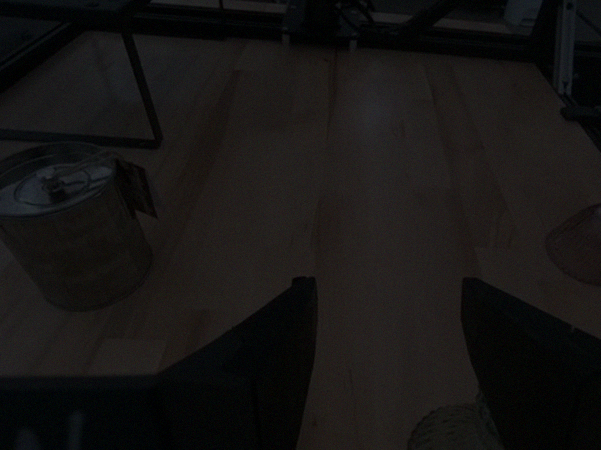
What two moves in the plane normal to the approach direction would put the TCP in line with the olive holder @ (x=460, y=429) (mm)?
50 millimeters right, then 133 millimeters down
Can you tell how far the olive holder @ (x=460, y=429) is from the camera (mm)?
roughly 233 millimeters
